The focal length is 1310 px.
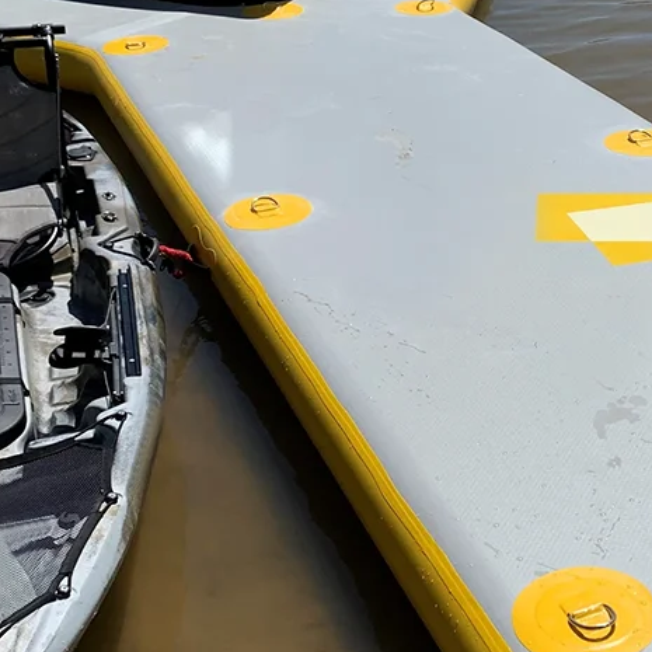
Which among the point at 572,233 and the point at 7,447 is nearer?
the point at 7,447

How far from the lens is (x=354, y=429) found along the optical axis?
10.8 ft

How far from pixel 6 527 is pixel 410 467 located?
0.93 metres

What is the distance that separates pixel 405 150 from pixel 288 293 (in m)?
1.10

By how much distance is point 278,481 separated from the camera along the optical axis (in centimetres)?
364

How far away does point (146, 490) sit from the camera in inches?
129

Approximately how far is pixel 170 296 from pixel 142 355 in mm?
1067

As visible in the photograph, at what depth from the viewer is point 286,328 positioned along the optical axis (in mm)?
3730

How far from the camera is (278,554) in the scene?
3395 millimetres

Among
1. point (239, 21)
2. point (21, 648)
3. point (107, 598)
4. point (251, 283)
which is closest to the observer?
point (21, 648)

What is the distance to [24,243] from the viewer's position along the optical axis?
404 cm

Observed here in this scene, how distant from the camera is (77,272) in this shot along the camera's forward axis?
13.3 feet

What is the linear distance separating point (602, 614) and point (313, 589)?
2.77 ft

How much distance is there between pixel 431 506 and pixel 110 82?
3.20 m

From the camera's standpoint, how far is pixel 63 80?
238 inches

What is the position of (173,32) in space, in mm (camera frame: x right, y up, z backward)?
(-723, 1384, -6100)

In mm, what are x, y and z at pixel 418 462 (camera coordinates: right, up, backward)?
(221, -321, -3146)

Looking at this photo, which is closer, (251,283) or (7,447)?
(7,447)

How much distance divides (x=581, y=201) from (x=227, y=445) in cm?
142

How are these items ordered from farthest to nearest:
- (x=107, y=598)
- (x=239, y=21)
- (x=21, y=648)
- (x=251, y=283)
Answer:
(x=239, y=21), (x=251, y=283), (x=107, y=598), (x=21, y=648)

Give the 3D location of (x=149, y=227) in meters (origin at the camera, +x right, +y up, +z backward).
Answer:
(-0.57, 0.32, -4.21)

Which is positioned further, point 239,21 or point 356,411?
point 239,21

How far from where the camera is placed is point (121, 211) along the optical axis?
417cm
